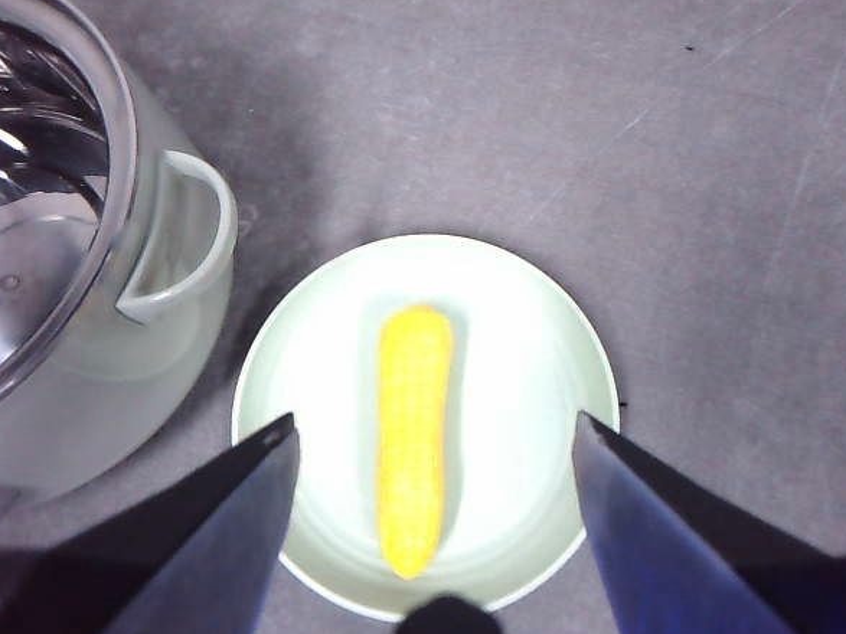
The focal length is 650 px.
Suppose two grippers wait at opposite side edges of the image. Which one, right or left, has the shorter reach to the shiny pot near column 101, row 229?
Answer: Left.
If the shiny pot near column 101, row 229 were nudged away from the picture's centre line, which way would it travel, left or right?
Answer: Left.
